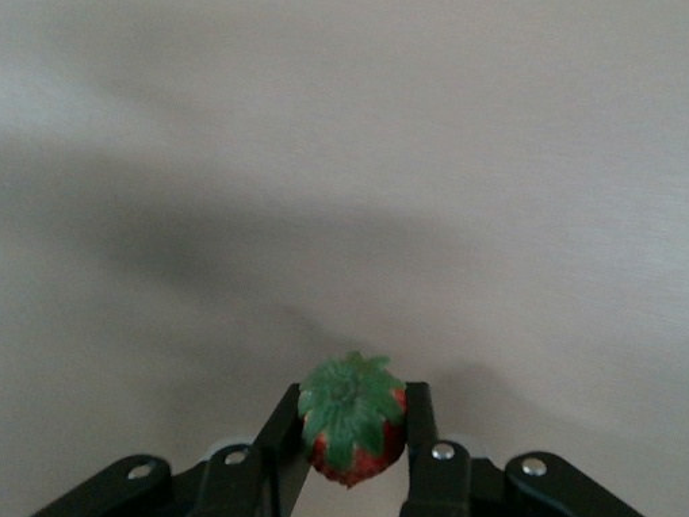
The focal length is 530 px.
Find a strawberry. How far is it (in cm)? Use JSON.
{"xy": [351, 431], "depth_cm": 11.6}
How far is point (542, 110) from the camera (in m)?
0.204
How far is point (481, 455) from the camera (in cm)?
14.6
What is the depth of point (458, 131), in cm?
21.0
